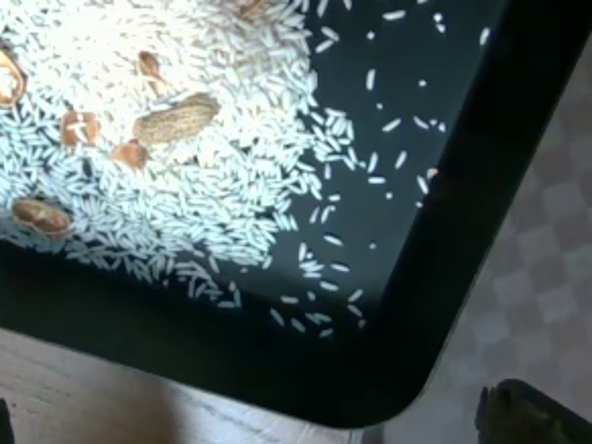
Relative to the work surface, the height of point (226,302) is 0.0 centimetres.
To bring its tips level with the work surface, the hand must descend 13.5 centimetres.
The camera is 21.6 centimetres above the work surface.
